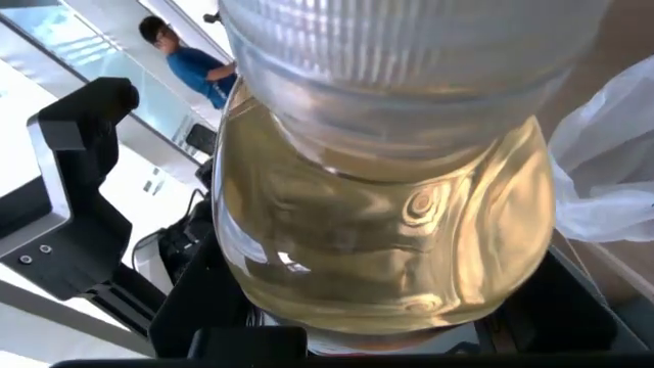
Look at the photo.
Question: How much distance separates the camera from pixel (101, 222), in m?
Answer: 0.287 metres

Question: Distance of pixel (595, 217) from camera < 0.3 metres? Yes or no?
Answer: no

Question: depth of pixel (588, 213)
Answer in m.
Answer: 0.397 metres

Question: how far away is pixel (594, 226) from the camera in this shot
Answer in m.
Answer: 0.398 metres

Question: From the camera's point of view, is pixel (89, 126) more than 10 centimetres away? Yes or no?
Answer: yes

